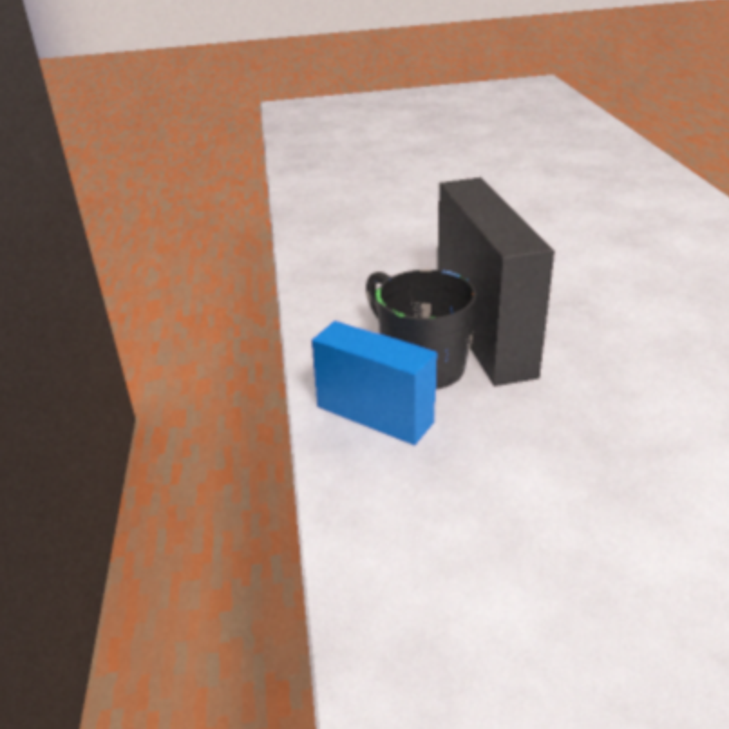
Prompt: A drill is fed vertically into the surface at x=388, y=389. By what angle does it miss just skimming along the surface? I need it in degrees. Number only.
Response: 0

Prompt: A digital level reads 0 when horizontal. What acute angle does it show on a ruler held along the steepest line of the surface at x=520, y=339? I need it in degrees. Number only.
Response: 90

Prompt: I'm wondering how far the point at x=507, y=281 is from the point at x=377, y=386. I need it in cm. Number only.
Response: 12

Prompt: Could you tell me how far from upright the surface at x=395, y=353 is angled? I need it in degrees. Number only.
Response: 90

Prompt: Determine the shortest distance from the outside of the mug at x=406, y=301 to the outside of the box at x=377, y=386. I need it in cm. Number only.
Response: 2

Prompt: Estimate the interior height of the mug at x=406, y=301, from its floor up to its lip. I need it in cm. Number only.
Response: 6

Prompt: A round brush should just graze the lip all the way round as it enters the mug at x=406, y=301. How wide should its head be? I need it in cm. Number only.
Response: 7

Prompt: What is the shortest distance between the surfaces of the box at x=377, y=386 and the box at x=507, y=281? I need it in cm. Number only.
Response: 6

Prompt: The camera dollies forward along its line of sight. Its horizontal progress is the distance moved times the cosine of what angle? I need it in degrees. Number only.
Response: 36

